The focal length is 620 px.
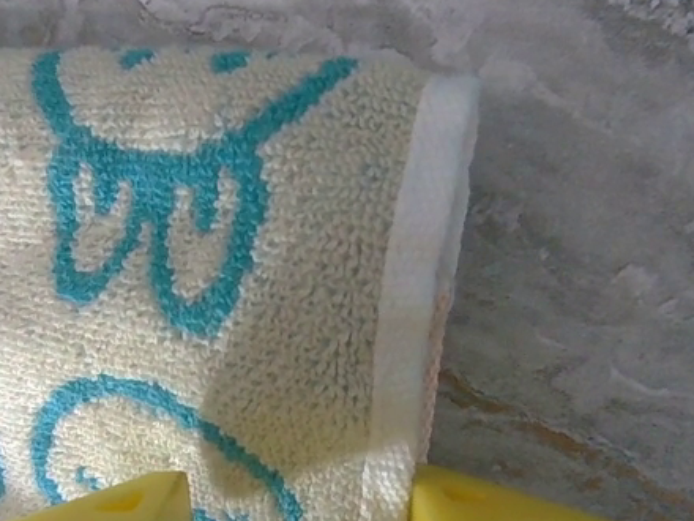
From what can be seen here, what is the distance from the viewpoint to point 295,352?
3.38 inches

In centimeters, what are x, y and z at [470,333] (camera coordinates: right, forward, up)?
(2.0, 10.2, -1.2)

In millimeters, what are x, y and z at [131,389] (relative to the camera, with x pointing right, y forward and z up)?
(-34, 93, -20)

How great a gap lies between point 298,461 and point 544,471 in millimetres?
42

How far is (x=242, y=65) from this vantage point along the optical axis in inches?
3.48

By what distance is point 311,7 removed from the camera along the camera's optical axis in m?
0.102

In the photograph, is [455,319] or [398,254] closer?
[398,254]

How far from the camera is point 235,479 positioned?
91mm

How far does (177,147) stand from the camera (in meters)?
0.086

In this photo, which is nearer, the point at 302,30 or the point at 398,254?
the point at 398,254

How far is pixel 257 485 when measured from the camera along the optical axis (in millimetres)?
91

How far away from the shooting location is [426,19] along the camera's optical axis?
99 millimetres

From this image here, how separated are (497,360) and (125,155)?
0.066m

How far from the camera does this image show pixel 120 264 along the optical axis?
90 mm

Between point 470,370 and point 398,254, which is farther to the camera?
point 470,370

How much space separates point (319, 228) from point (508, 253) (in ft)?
0.111

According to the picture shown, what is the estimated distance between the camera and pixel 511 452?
4.06 inches

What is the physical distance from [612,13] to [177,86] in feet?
0.212

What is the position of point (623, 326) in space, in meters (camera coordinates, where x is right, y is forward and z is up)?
(0.042, 0.098, -0.010)

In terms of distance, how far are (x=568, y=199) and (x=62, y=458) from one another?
3.66 inches

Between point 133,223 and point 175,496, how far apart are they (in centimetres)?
3.9
